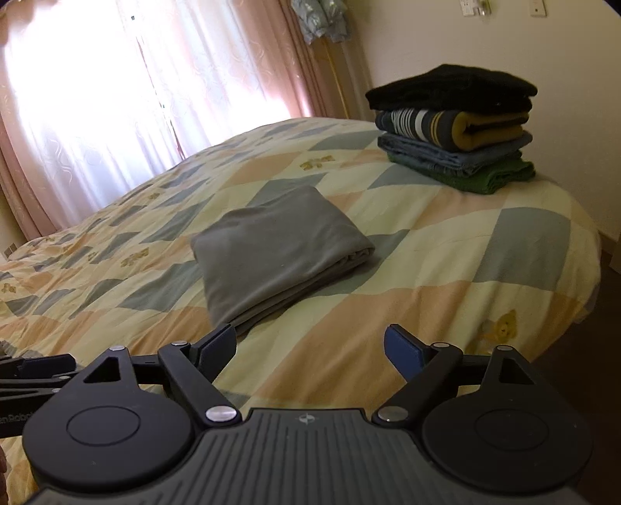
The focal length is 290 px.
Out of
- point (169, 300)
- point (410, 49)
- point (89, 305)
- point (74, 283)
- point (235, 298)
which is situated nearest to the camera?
point (235, 298)

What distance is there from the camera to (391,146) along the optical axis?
0.534 m

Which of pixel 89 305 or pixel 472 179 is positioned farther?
pixel 89 305

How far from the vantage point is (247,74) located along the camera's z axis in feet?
5.504

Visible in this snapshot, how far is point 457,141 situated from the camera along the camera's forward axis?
35.8cm

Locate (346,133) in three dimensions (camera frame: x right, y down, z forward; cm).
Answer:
(10.0, -36.0, 73.9)

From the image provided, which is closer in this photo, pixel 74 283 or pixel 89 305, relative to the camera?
pixel 89 305

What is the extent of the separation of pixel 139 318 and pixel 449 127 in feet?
1.768

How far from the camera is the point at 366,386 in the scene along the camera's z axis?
22.6 centimetres

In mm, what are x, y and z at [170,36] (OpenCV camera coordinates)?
(-937, -1527, 1311)

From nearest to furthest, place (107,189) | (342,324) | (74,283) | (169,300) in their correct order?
(342,324)
(169,300)
(74,283)
(107,189)

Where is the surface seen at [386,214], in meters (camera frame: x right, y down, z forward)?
(0.112, -0.073, 0.410)

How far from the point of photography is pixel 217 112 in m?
1.733

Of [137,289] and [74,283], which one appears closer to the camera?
[137,289]

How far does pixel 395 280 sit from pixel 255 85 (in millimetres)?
1987

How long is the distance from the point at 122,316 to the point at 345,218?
1.223ft

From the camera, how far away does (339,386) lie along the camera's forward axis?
0.229 m

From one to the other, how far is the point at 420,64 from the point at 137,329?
1890 mm

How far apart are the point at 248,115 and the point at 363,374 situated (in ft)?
6.652

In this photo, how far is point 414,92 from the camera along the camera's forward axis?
1.321 feet

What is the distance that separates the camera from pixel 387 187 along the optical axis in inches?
18.33

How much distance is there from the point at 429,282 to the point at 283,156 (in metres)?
0.533

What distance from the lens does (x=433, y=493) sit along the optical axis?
33mm
